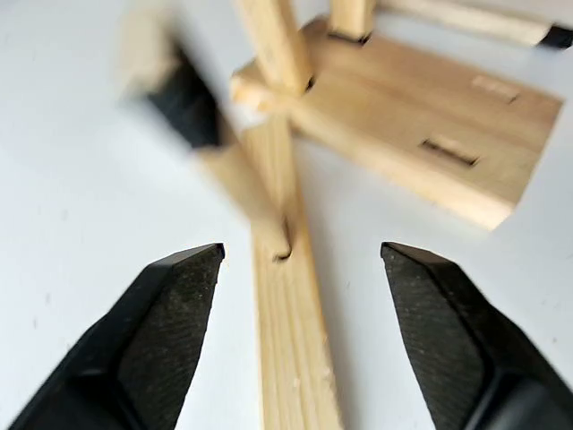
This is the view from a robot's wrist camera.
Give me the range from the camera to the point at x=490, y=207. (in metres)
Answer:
0.171 m
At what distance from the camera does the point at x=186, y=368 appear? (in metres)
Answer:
0.071 m
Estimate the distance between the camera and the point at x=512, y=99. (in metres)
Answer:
0.209 m
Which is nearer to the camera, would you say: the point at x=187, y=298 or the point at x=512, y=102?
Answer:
the point at x=187, y=298
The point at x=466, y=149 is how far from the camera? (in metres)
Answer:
0.187 m
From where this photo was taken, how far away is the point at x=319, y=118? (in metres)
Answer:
0.210 m
